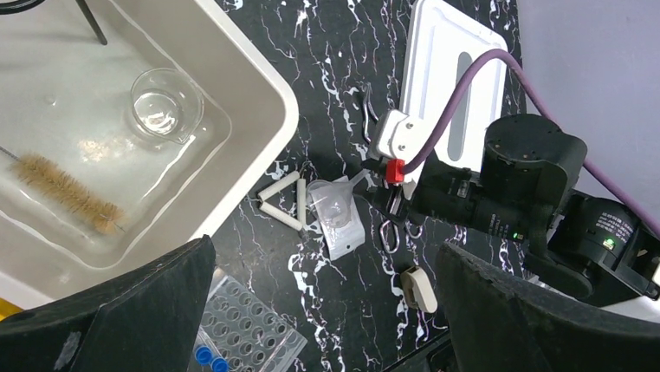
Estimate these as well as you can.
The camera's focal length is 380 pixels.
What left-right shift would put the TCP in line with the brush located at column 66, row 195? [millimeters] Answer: For the brush located at column 66, row 195: 225 millimeters to the left.
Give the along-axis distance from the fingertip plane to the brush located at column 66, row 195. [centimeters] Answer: 12.6 centimeters forward.
